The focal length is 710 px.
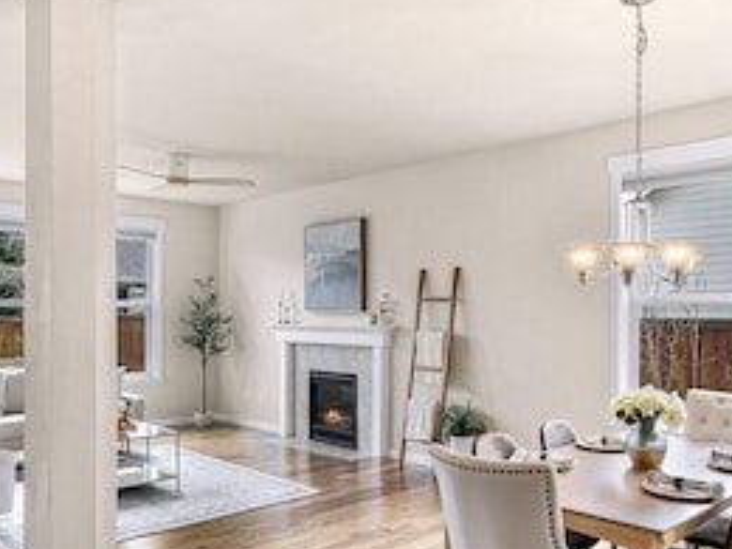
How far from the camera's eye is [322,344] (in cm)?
707

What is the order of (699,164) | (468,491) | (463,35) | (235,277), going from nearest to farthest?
1. (468,491)
2. (463,35)
3. (699,164)
4. (235,277)

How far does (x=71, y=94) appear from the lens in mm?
2923

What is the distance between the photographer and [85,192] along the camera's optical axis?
2944mm

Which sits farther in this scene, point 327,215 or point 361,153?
point 327,215

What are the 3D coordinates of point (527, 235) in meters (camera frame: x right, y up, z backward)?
(1.25, 0.28, -5.25)

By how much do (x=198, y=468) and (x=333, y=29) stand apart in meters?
3.99

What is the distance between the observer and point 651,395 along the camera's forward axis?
2.73 meters

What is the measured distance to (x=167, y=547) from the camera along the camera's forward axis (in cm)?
408

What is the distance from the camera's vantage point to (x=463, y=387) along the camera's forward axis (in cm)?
572

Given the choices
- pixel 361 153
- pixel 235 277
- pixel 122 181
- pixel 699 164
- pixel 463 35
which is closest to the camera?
pixel 463 35

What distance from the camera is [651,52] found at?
350 cm

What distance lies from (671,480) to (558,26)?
2.08 m

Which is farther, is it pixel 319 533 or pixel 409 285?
pixel 409 285

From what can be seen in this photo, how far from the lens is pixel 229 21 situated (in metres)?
3.38

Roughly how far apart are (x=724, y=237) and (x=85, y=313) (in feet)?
11.8

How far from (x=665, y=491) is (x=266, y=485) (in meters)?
3.72

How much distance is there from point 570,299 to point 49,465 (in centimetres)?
345

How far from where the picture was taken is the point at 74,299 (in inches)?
114

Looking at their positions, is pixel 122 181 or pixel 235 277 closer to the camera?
pixel 122 181

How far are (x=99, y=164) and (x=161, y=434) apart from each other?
9.46ft

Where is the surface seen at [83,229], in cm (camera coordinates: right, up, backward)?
(-109, 17, -293)

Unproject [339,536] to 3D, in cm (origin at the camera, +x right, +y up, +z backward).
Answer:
(-13, -158, -421)
